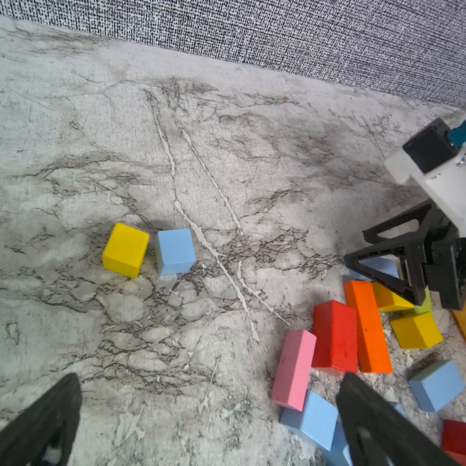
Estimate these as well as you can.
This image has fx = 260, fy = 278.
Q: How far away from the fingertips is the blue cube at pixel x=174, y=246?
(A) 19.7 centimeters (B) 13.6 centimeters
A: B
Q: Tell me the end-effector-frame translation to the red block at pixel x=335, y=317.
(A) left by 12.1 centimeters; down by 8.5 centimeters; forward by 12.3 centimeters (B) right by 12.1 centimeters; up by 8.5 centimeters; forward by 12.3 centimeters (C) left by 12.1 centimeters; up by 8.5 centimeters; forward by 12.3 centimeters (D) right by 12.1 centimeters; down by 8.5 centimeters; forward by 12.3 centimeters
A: D
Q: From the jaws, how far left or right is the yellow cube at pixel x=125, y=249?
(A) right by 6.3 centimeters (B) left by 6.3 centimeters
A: B
